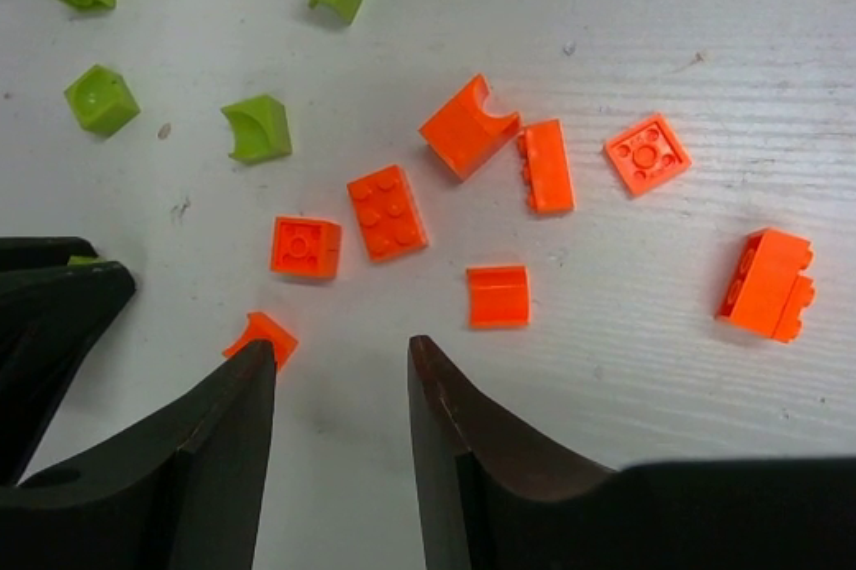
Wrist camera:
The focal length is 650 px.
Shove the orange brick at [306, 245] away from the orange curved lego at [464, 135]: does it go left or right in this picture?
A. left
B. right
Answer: A
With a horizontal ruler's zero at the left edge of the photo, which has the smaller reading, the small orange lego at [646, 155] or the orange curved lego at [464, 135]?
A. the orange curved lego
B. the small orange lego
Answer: A
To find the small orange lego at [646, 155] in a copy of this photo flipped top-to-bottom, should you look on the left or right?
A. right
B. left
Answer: A
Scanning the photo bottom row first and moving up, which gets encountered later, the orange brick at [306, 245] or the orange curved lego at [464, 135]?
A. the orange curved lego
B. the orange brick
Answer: A
